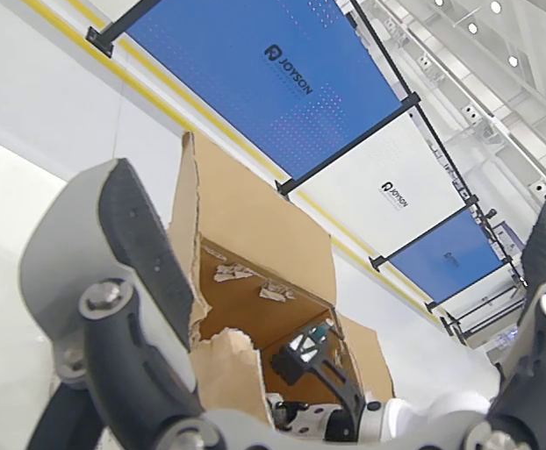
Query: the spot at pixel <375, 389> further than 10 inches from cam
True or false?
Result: true
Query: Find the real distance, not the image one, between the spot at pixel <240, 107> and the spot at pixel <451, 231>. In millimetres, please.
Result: 2418
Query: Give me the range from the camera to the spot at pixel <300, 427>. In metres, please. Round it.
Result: 0.47
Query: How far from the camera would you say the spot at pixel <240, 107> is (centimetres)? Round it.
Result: 249
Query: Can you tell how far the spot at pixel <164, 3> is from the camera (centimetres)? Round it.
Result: 199
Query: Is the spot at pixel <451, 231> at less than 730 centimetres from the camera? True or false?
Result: true
